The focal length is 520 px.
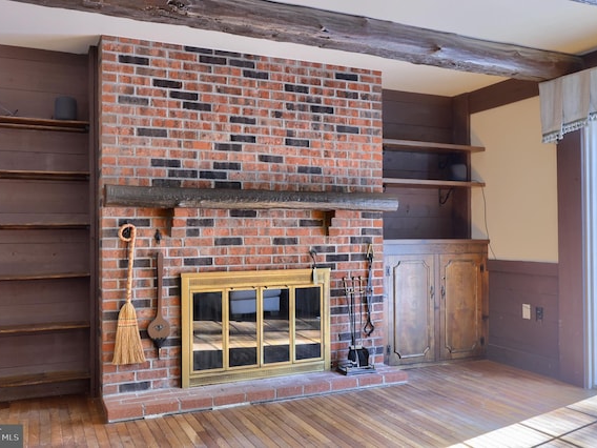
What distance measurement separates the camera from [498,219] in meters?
4.59

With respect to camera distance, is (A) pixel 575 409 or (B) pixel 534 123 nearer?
(A) pixel 575 409

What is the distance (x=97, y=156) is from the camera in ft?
11.8

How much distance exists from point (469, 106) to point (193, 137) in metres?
2.69

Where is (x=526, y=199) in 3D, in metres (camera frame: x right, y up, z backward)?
(1.88, 0.20, -4.35)

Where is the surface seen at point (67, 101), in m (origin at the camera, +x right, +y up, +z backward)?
(-1.60, 0.85, -3.57)

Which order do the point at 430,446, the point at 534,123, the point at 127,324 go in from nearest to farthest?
1. the point at 430,446
2. the point at 127,324
3. the point at 534,123

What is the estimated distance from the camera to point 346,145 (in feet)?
13.4

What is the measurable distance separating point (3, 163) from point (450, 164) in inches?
147

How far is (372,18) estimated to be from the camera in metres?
3.15

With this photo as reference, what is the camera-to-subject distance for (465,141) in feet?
16.1

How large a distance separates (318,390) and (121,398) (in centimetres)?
132

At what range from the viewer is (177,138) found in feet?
11.7

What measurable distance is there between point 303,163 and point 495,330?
2304 mm

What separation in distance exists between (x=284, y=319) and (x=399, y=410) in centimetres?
101

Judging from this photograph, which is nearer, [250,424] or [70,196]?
[250,424]

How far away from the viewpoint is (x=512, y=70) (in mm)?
3673

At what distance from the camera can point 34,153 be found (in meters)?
3.64

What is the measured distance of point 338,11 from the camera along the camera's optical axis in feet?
9.96

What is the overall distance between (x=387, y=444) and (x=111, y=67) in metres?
2.84

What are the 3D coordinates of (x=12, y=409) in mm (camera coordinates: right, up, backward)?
(-1833, -1187, -3292)

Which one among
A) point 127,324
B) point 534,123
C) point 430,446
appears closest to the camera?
point 430,446

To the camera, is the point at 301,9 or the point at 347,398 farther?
the point at 347,398
